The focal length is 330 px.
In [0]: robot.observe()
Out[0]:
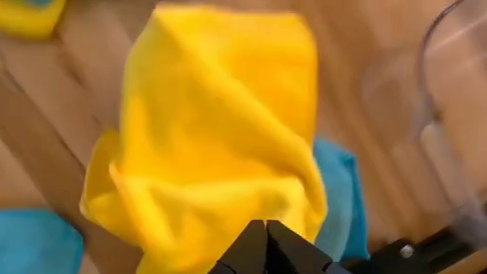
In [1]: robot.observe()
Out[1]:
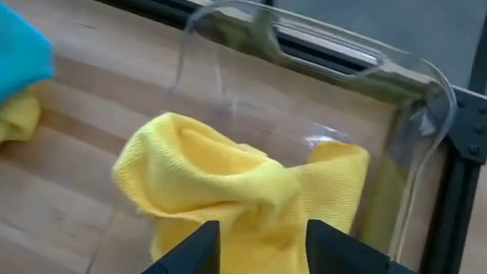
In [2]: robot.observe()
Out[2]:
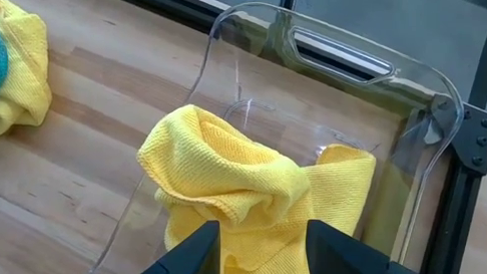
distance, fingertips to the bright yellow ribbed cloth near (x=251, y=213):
4.1 inches
